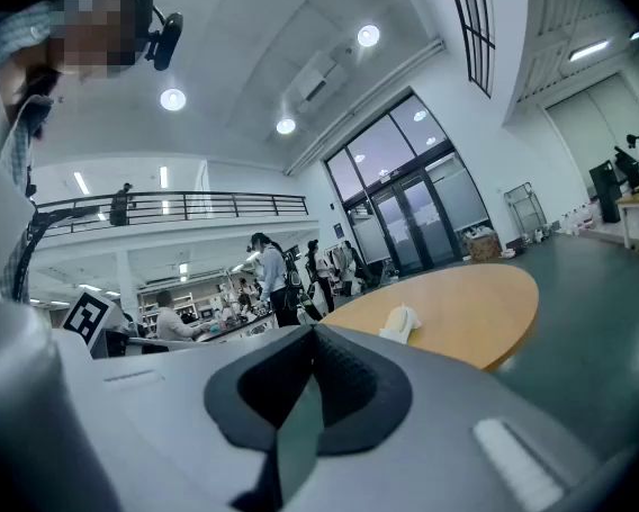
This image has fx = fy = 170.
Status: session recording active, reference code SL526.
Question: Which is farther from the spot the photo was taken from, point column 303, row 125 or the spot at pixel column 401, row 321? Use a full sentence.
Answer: Depth comparison of point column 303, row 125 and the spot at pixel column 401, row 321: the farther is point column 303, row 125.

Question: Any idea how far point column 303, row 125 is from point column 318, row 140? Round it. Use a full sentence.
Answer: The direct distance between point column 303, row 125 and point column 318, row 140 works out to 2 feet.

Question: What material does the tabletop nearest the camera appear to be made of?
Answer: The tabletop appears to be made of wood.

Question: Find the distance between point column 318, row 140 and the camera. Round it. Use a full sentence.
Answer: Seen from the camera, point column 318, row 140 lies at a depth of 13 feet.

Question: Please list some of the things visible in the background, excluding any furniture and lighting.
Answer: People, glass doors, balcony railing

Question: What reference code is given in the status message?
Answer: The reference code given in the status message is SL526.

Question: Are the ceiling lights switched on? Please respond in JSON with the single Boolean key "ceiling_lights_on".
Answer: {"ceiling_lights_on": true}

